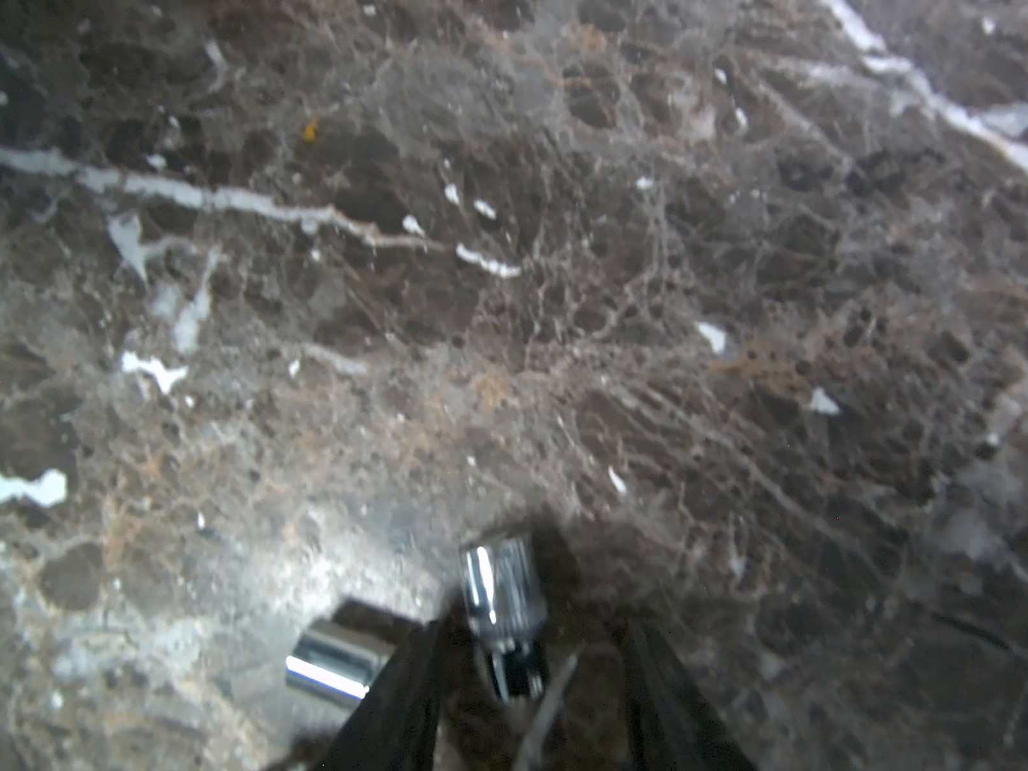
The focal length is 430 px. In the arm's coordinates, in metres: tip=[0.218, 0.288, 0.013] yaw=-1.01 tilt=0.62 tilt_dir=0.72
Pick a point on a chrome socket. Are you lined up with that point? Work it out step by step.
Chrome socket: at (502, 592)
Spot straight below the gripper: (528, 642)
Error right in the image ~ -0.004 m
Error up in the image ~ 0.012 m
Image right, in the arm's axes = (cos(yaw), sin(yaw)) = (cos(-1.01), sin(-1.01)) = (0.532, -0.847)
Image up, in the arm's axes = (-sin(yaw), cos(yaw)) = (0.847, 0.532)
Move = error right * image right + error up * image up = -0.004 * (0.532, -0.847) + 0.012 * (0.847, 0.532) = (0.008, 0.010) m
Target = tip + move = (0.218, 0.288) + (0.008, 0.010) = (0.226, 0.298) m
Distance to move = sqrt(0.008**2 + 0.010**2) = 0.013 m
Lined up (within 0.02 m)? 0.013 < 0.02, so yes
